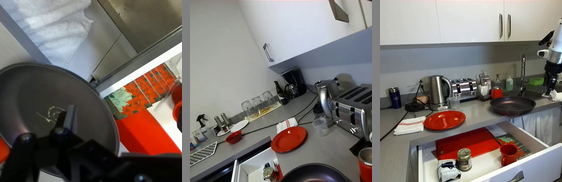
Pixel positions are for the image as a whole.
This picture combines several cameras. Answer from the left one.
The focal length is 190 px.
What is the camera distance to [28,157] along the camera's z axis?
0.094 m

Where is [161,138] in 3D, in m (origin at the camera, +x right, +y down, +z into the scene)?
(0.233, 0.158, 0.612)

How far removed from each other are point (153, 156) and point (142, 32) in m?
1.392

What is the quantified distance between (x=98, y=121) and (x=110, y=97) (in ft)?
0.603

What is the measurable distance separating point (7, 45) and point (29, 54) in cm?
5.3

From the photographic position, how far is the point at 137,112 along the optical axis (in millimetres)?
597

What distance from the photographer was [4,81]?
403 millimetres

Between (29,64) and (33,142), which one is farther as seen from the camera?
(29,64)

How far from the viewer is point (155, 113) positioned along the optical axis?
0.578 m

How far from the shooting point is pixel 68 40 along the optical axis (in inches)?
23.56

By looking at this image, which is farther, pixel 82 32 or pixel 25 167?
pixel 82 32

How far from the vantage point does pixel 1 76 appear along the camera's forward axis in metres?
0.381

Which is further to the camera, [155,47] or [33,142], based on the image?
[155,47]

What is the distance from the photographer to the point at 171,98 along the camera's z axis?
0.539 meters

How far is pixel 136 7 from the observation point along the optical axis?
1303 millimetres

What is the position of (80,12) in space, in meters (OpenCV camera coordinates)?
(-0.045, -0.333, 0.790)

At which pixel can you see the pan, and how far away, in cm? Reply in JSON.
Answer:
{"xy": [38, 88], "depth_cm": 43.0}

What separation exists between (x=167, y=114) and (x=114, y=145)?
0.899 feet
